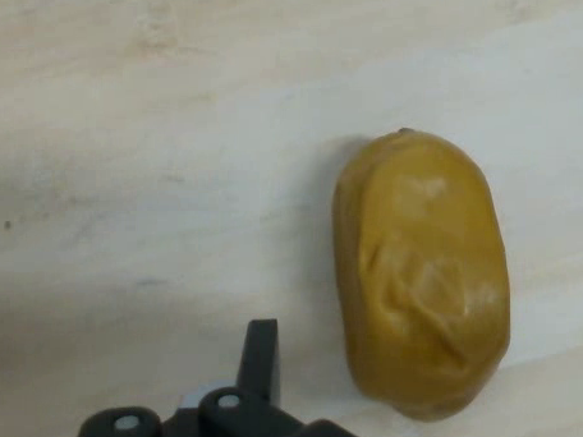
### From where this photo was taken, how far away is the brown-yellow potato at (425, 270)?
around 8.0 inches

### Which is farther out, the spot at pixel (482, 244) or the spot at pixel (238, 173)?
the spot at pixel (238, 173)

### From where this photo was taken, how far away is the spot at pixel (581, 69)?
around 10.0 inches

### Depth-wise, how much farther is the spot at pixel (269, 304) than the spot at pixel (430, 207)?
around 1.4 inches

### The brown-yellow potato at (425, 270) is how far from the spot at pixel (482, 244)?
around 0.7 inches

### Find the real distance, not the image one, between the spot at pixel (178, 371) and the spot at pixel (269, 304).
around 1.4 inches

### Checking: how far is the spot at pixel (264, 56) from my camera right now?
around 9.9 inches

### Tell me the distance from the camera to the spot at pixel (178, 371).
around 9.5 inches

